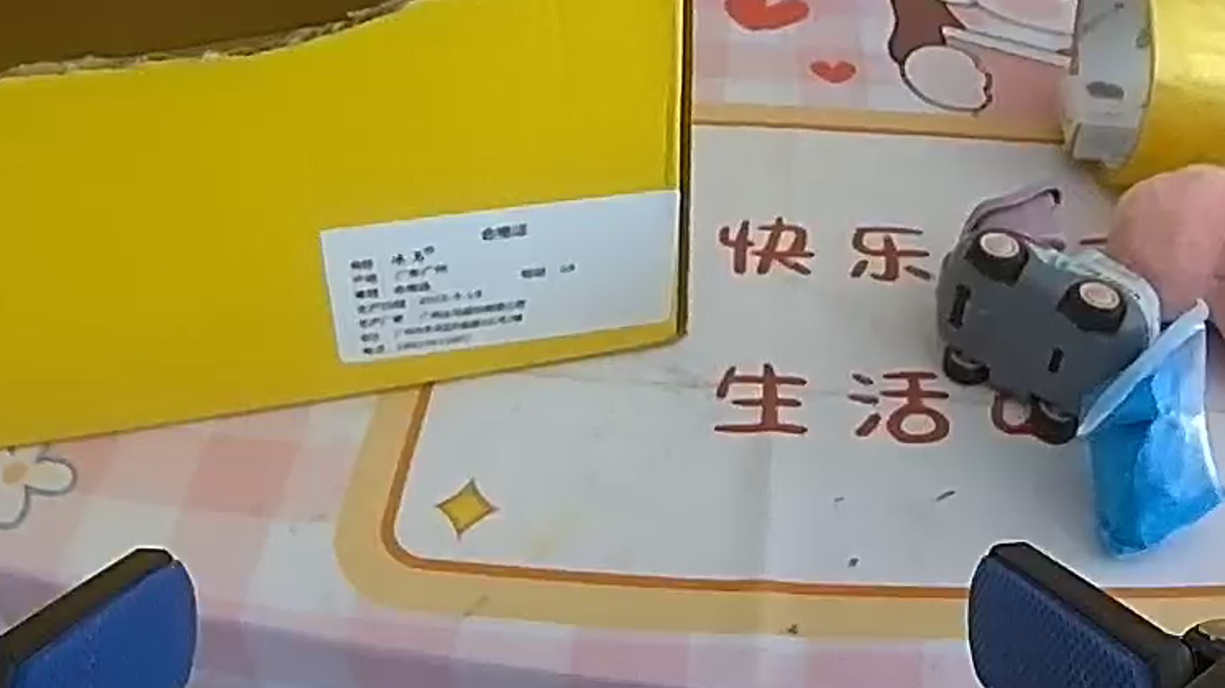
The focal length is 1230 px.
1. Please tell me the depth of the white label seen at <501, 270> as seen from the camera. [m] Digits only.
0.308
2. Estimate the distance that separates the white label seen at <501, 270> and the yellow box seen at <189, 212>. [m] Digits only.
0.079
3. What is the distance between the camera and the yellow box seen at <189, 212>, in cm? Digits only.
27.5
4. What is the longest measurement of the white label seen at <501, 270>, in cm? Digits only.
8.9
